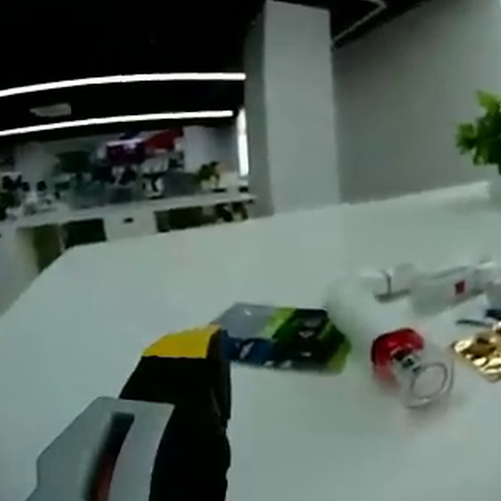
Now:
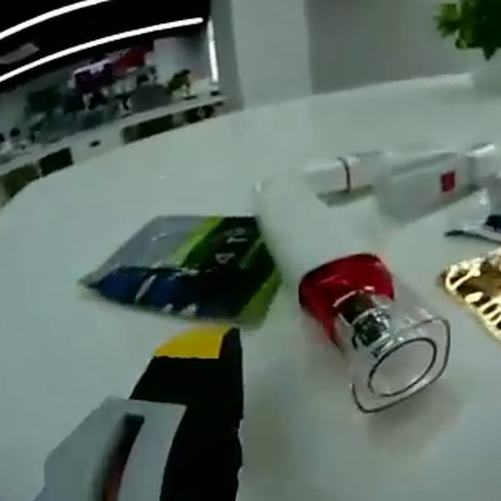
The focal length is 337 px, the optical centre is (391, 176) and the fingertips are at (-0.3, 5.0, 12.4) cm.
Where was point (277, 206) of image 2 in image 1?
[348, 300]
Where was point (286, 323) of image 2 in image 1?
[358, 371]
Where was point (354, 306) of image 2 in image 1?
[402, 353]
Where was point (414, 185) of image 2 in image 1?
[437, 291]
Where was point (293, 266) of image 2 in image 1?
[366, 333]
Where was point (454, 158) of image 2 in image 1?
[466, 270]
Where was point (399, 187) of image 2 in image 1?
[427, 289]
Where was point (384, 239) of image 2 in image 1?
[418, 322]
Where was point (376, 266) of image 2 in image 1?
[413, 334]
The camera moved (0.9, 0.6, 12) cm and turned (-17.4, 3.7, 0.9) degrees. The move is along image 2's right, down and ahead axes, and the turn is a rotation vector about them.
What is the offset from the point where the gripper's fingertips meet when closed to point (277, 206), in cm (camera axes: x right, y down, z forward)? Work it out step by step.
Same point in image 1: (348, 300)
Lens distortion: small
Corrected for the turn = (348, 300) rotated by (17.4, -3.7, -0.9) degrees = (330, 194)
Shift in x = 330 - 277 = 53 px
Pixels from centre = 330 - 391 = -61 px
Depth = (focal length × move right - pixels from centre × move ahead) / shift = (337 × 0.9 - (-61) × 12) / 53 = (303.3 - (-732)) / 53 = 1035.3 / 53 = 19.5 cm
Right of the camera ≈ -7.0 cm
Down from the camera ≈ 1.8 cm
Offset = (right, down, depth) - fingertips = (-7.0, 1.8, 19.5) - (-0.3, 5.0, 12.4) = (-6.7, -3.2, 7.1) cm
Between the fingers? no
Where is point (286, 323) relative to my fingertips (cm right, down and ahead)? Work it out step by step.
Same point in image 1: (358, 371)
Lens distortion: too large to triangulate
Depth by eye ≈ 14.7 cm
Right of the camera ≈ -5.1 cm
Down from the camera ≈ 7.1 cm
Offset = (right, down, depth) - fingertips = (-5.1, 7.1, 14.7) - (-0.3, 5.0, 12.4) = (-4.8, 2.1, 2.3) cm
Between the fingers? no
